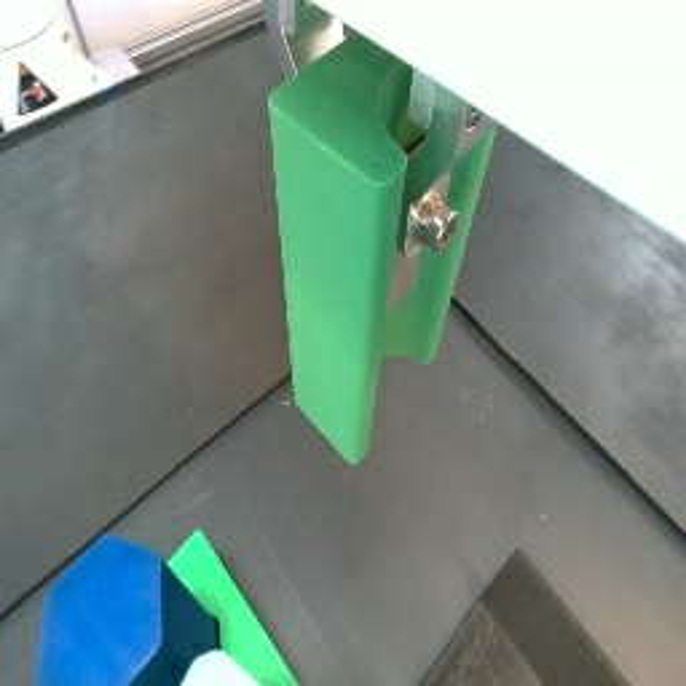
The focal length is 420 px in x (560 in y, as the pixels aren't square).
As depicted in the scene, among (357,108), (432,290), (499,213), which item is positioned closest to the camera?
(357,108)

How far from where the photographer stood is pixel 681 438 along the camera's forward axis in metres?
0.319

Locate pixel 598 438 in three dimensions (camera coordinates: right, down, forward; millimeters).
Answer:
(221, 58, 347)

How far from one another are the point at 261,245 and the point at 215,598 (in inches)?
8.31

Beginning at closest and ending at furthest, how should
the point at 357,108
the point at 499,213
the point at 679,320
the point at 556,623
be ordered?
the point at 357,108, the point at 556,623, the point at 679,320, the point at 499,213

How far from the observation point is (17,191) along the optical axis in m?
0.281

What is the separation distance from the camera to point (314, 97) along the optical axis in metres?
0.111

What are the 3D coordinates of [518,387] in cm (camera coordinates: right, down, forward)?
(17.0, 2.9, 38.7)

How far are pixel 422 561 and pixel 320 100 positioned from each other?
27.7cm

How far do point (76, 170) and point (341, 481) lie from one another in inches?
10.42

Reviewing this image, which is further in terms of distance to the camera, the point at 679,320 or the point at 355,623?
the point at 679,320

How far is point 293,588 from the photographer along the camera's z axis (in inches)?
12.16

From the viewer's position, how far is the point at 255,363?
368 mm

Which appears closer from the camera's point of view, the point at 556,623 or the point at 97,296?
the point at 556,623

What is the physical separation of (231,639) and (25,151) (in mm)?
276

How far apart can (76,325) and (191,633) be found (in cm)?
19.6

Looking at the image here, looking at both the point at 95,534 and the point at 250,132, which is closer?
the point at 95,534

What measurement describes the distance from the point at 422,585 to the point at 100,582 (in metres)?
0.221

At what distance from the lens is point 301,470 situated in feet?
1.151

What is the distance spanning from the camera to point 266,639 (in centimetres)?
24.9

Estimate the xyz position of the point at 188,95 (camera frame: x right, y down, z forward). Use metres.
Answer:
(-0.115, -0.148, 0.328)

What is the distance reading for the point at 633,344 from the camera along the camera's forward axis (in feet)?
1.108

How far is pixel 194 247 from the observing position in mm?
338
